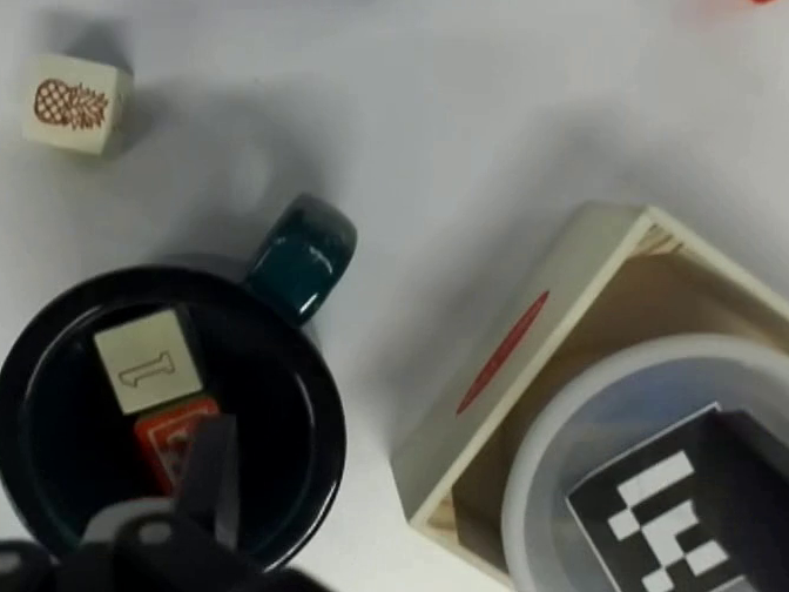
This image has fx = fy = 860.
In standard image pixel coordinates, would the check x(the mug near (316, 414)) < x(the small cream cube near (75, 106)) pass? No.
Which side of the mug near (316, 414), right or left in the camera view, faces away from the small cream cube near (75, 106)? Right.
